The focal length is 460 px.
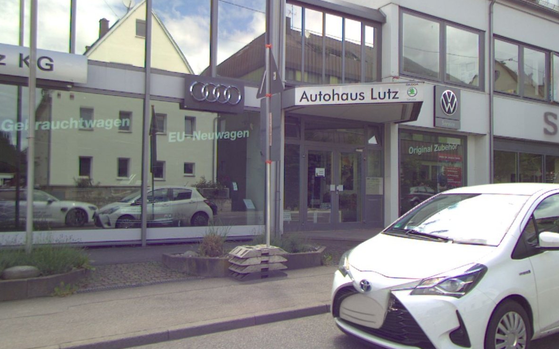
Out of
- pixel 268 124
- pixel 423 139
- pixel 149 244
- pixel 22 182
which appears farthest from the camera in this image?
pixel 423 139

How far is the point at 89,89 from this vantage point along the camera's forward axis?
29.8ft

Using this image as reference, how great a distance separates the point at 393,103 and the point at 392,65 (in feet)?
9.08

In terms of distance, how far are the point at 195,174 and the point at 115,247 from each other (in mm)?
11942

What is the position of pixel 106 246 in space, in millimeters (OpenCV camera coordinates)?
(-3246, 1303, 8577)

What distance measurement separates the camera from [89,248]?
8248mm

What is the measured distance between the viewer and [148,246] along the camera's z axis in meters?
8.55

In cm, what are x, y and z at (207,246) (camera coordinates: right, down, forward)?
(-119, 114, 758)

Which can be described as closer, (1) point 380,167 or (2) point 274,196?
(2) point 274,196

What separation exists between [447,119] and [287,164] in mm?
5550

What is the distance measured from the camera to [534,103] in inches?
669

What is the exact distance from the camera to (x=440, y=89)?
14.1 metres

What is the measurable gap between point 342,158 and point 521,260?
1470cm

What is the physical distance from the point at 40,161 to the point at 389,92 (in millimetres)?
18317

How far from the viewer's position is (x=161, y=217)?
33.7 ft

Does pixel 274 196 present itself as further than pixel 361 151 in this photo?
No

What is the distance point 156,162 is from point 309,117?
7882 mm

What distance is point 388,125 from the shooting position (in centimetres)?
1308

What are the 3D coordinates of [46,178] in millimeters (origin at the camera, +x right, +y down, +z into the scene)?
(-11258, 166, 21969)

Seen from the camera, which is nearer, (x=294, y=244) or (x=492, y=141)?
(x=294, y=244)

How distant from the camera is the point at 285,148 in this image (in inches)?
663

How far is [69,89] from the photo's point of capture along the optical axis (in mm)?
10693

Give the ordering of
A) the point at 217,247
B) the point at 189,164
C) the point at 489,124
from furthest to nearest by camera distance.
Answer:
the point at 189,164 → the point at 489,124 → the point at 217,247
